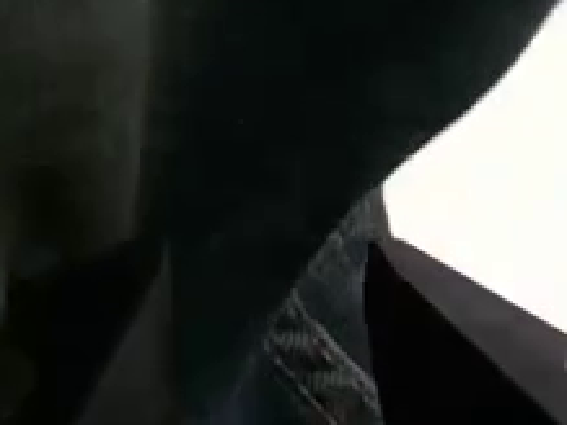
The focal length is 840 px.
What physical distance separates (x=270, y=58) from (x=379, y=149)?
0.02 meters

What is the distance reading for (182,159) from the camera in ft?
0.36

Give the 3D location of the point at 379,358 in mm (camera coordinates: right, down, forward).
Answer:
(11, 17, 101)

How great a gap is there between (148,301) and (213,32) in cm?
3.6

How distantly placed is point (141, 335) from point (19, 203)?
0.078 ft

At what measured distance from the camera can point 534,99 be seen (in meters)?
0.30

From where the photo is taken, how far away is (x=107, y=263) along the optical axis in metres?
0.10

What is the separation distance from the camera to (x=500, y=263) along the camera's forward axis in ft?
0.79

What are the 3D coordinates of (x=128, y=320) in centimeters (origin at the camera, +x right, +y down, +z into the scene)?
(-1.5, 1.0, 8.0)

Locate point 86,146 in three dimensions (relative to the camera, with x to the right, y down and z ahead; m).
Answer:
(-0.023, -0.008, 0.097)

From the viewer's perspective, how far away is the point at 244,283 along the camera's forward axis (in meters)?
0.12

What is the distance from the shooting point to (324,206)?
0.385 ft

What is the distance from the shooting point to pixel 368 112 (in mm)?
111

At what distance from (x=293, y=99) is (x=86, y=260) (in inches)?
1.32

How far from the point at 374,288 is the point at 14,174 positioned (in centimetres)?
4.4

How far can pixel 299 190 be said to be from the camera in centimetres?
11.5

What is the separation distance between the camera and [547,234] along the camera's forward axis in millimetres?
260
